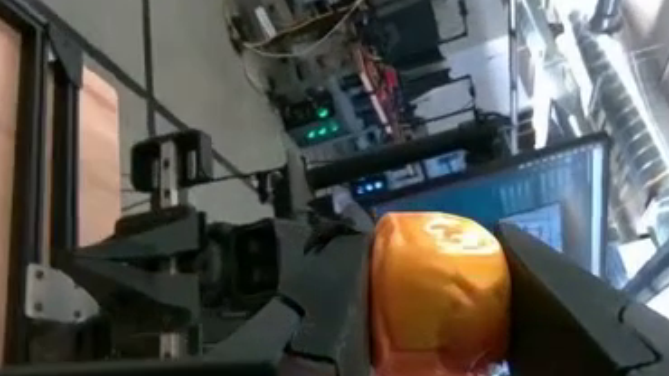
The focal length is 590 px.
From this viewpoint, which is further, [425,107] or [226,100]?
[425,107]

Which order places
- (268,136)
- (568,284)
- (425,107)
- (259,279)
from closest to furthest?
(568,284)
(259,279)
(268,136)
(425,107)

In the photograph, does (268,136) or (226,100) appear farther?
(268,136)

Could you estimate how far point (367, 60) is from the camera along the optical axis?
5.12 meters

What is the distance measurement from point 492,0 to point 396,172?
444.3cm

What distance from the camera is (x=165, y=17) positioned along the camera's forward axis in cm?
344.2

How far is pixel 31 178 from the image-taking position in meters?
0.64

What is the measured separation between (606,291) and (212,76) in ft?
13.13

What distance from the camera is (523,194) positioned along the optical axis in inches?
38.00

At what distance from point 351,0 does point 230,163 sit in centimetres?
185.7

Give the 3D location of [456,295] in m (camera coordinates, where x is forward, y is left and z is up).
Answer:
(0.087, -0.018, -0.016)

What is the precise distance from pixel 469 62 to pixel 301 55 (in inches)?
61.55

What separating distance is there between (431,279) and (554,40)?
499.9 cm

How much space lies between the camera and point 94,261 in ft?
1.10

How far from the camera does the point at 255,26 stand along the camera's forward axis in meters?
4.81

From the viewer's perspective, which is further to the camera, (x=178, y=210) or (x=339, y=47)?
(x=339, y=47)

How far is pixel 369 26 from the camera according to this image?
16.264 ft

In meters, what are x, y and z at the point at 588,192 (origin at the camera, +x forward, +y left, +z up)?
(0.980, -0.438, -0.008)

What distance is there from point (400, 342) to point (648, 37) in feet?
14.93

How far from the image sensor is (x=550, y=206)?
997mm

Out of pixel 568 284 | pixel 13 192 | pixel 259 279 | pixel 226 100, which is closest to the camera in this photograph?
pixel 568 284

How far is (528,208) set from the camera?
3.265 feet

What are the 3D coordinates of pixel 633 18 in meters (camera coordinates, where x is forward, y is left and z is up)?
(4.030, -2.189, 1.232)
